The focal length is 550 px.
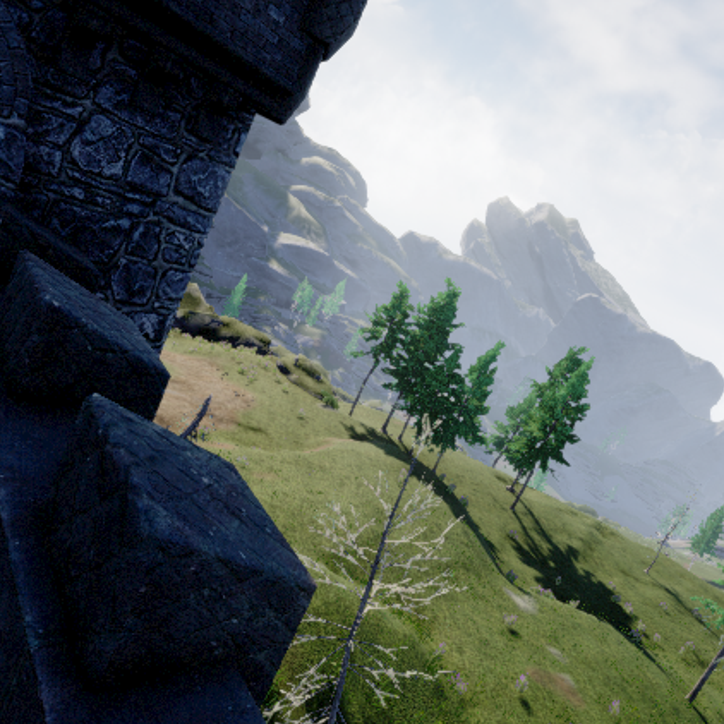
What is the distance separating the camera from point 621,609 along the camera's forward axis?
1408 inches

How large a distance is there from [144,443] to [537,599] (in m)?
30.1

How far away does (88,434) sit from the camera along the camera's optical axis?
3.41 meters

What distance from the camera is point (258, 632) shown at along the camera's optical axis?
3.41 m

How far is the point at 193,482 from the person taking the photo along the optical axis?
3.48 m

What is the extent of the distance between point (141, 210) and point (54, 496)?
5994 mm

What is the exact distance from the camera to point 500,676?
70.6 feet

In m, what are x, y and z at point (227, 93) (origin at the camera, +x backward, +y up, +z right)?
(-8.18, 4.02, -1.97)

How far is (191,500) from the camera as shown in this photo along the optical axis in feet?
10.6

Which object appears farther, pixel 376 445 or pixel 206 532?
pixel 376 445

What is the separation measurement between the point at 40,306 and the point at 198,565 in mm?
2910

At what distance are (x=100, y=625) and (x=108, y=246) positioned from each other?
684 centimetres

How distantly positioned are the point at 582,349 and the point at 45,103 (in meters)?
43.6

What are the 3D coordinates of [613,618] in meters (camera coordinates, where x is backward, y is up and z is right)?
(-34.26, -16.11, 15.99)

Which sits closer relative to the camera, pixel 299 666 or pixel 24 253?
pixel 24 253

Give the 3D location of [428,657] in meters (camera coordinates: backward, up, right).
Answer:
(-19.84, -10.36, 2.43)

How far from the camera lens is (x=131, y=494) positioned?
2875 mm

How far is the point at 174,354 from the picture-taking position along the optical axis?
4725cm

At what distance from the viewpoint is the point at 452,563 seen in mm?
27784

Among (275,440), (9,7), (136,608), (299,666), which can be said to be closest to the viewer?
(136,608)

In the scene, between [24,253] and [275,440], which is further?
[275,440]

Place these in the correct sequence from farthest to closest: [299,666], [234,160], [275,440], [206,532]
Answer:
[275,440] → [299,666] → [234,160] → [206,532]

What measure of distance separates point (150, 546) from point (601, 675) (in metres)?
28.4
